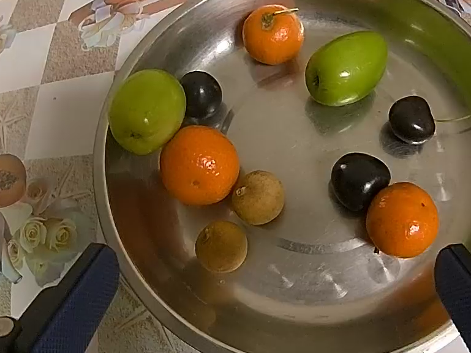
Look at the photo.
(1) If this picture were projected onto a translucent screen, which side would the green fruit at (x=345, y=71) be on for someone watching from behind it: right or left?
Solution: Left.
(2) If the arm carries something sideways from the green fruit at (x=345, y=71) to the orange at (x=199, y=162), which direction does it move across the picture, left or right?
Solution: Left.
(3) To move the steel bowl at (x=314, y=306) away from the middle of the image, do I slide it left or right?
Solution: Right.
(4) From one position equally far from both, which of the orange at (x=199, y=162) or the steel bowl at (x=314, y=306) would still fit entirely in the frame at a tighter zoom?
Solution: The orange.
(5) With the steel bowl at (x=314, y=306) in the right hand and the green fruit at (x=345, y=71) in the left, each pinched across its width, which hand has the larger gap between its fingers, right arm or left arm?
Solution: Right arm.
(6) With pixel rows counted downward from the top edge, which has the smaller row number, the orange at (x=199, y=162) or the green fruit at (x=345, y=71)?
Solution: The green fruit.
